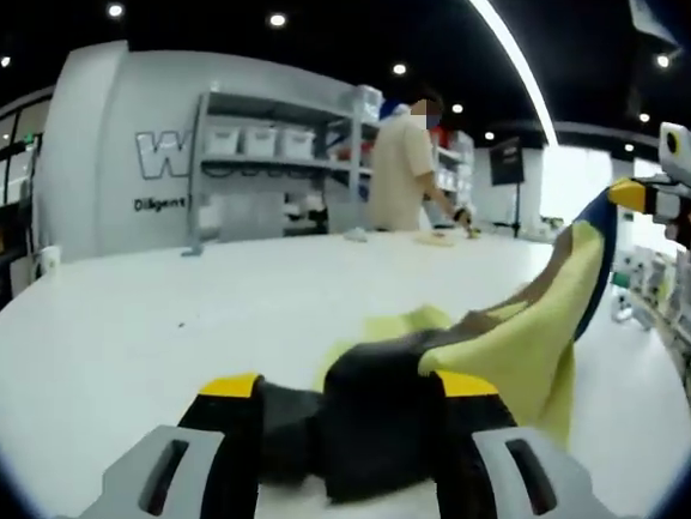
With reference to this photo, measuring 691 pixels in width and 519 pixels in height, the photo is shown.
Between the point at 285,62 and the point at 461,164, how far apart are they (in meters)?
3.620

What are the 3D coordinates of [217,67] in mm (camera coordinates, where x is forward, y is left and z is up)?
(1857, 1352, 2022)

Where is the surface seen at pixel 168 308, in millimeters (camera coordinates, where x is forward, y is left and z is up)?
(312, 268, -73)

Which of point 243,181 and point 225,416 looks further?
point 243,181

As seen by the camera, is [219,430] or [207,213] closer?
[219,430]

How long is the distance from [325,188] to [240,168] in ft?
3.605

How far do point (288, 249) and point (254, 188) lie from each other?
2.015 m

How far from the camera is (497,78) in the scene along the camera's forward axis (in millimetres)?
2710

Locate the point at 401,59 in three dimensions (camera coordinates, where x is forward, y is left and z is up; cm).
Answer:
(271.4, -78.7, 282.7)

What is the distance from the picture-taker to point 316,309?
1.174ft

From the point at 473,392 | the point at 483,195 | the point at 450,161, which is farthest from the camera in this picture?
the point at 483,195

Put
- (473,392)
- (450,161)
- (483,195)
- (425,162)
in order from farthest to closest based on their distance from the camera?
1. (483,195)
2. (450,161)
3. (425,162)
4. (473,392)

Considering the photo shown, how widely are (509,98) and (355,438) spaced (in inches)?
206.87

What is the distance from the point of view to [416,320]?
0.933 feet

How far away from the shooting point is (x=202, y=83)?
1.826m

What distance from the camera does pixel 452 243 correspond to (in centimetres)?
102.9

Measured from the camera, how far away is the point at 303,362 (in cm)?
23.2

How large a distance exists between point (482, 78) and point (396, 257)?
13.425ft

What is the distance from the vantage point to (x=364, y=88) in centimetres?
240.8

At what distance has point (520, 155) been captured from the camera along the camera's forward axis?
4.862 feet

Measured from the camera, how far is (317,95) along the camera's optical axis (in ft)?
8.877

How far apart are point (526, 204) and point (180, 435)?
571.2 centimetres

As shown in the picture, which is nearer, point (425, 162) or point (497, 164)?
point (425, 162)
